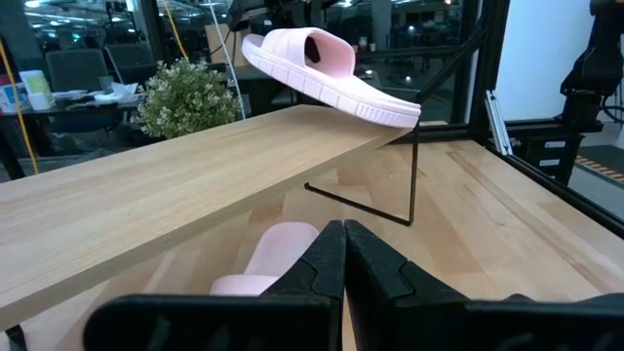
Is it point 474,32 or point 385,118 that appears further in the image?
point 474,32

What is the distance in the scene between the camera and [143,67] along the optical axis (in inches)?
87.67

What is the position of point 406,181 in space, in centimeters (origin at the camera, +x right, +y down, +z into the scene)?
(16.1, 0.6, 56.0)

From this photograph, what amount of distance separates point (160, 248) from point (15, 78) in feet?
8.65

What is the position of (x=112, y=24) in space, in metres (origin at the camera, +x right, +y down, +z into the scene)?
(-1.862, -1.416, 2.877)

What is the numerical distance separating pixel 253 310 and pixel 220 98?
0.59 metres

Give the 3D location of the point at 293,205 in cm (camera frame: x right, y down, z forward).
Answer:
(-3.4, 4.3, 50.9)

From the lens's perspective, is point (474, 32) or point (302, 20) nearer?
point (302, 20)

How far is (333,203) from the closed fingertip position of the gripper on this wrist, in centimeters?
39.8

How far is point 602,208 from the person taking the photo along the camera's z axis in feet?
1.43

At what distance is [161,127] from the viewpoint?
0.55 m

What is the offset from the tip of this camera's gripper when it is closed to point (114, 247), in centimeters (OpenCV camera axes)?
(-12.4, 2.0, 6.8)

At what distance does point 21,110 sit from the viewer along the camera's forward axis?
1959mm

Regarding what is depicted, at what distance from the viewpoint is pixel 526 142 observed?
0.75 meters

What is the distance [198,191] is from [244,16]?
244 mm

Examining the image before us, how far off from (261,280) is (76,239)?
129mm

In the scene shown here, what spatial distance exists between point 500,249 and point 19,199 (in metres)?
0.47

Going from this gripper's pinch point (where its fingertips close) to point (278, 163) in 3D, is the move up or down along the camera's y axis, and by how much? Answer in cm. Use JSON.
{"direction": "up", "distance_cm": 3.2}

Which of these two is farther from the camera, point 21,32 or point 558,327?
point 21,32

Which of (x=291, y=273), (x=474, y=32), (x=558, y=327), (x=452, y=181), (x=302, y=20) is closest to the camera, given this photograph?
(x=558, y=327)

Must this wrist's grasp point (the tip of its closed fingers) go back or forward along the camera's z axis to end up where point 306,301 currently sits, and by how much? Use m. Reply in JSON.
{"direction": "back", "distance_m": 0.075}

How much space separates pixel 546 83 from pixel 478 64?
0.20m

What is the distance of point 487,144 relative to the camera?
2.283ft

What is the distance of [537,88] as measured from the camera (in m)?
0.74

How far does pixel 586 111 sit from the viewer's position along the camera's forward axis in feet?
2.35

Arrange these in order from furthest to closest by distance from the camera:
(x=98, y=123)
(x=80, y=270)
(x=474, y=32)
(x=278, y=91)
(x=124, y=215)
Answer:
(x=98, y=123) > (x=278, y=91) > (x=474, y=32) > (x=124, y=215) > (x=80, y=270)

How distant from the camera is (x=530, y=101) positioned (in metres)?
0.76
